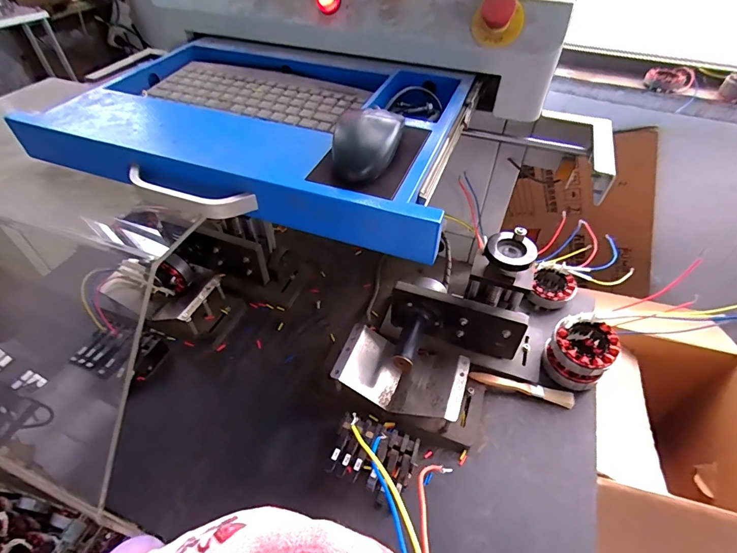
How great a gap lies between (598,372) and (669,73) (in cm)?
89.8

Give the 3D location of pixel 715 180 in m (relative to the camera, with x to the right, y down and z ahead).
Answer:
(0.961, -0.266, 1.082)

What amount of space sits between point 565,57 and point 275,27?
986 millimetres

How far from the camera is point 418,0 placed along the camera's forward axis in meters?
0.48

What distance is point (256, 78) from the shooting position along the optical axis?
20.28 inches

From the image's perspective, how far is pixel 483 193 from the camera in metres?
0.67

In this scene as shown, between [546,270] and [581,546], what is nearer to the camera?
[581,546]

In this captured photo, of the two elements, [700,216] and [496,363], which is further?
[700,216]

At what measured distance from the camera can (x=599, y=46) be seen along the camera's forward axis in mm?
1130

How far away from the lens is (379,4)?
491 millimetres

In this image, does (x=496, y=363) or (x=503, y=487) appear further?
(x=496, y=363)

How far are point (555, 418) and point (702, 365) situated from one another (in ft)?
2.41

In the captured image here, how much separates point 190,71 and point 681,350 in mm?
1248

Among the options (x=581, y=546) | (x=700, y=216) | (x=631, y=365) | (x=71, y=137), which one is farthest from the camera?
(x=700, y=216)

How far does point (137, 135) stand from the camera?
38.6 centimetres

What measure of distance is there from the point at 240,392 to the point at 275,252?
0.25 meters

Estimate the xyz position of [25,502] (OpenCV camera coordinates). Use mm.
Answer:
(-755, 497, 860)

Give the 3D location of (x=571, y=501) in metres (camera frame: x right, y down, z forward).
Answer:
(0.255, 0.284, 0.493)

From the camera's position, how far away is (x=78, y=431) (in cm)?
159.7

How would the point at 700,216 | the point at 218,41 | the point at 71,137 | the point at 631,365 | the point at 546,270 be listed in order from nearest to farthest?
the point at 71,137 → the point at 218,41 → the point at 546,270 → the point at 631,365 → the point at 700,216

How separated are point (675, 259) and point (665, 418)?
0.49 metres

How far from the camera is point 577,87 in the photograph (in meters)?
1.08

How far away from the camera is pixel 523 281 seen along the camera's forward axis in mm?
514
